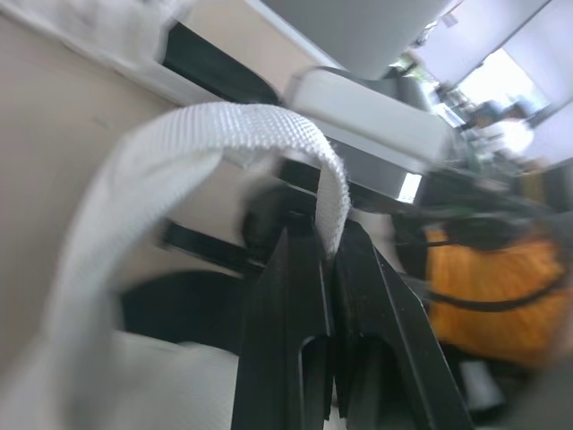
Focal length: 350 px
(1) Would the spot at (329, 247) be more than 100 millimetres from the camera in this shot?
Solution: no
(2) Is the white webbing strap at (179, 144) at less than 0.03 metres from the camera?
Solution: no
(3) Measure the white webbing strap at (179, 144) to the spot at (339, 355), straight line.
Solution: around 4.6 centimetres
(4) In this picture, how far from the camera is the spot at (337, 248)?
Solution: around 7.7 centimetres
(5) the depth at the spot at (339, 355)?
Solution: around 6.2 centimetres
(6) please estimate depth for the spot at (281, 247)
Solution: around 7.5 centimetres
